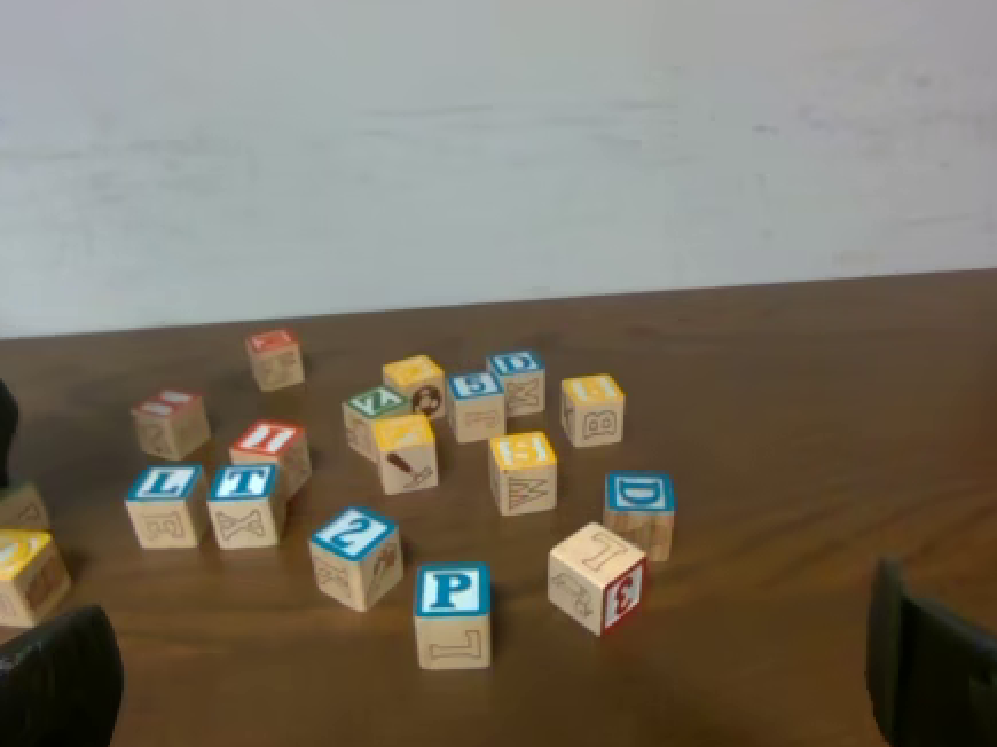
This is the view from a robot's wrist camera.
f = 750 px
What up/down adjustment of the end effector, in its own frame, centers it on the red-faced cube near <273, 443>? down 4.5 in
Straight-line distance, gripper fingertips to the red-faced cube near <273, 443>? approximately 12.7 in
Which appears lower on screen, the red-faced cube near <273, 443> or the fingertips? the fingertips
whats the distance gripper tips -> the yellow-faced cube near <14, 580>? approximately 11.8 in
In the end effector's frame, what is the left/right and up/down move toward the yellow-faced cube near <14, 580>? left 8.0 in and down 5.0 in
